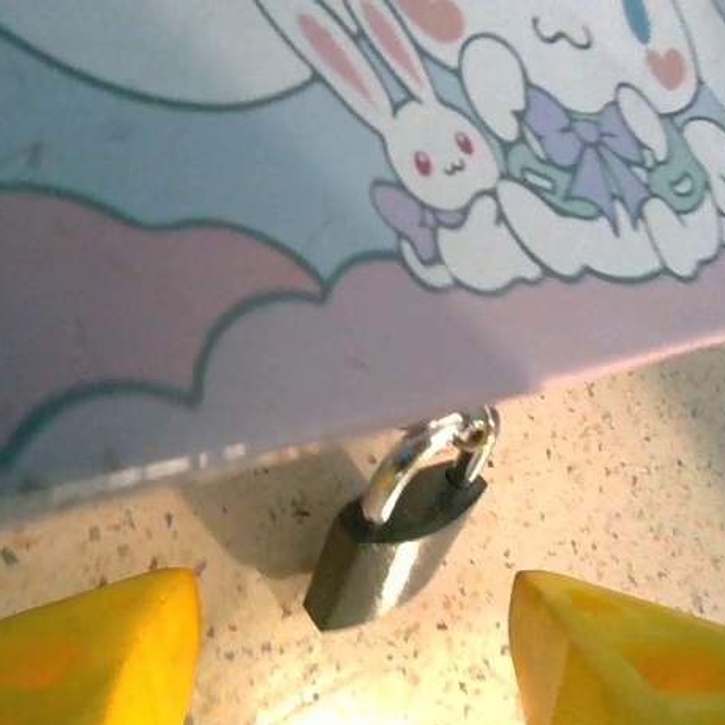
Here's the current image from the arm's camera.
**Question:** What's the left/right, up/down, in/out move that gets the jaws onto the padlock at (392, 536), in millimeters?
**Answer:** 6 millimetres right; 4 millimetres up; 10 millimetres forward

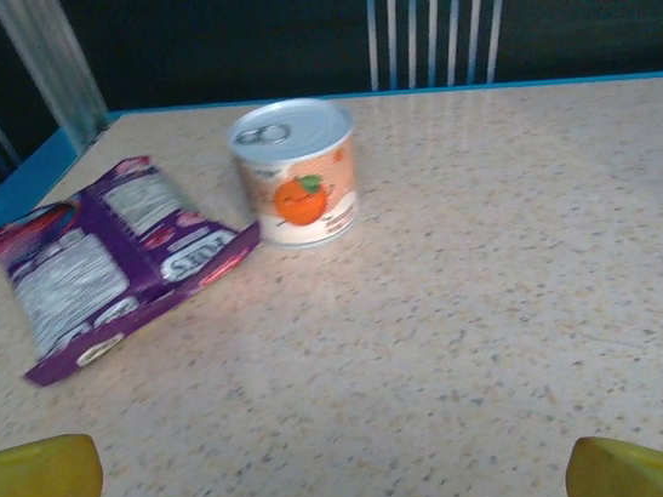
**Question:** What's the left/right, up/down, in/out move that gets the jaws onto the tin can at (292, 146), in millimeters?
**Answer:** 22 millimetres left; 25 millimetres up; 205 millimetres forward

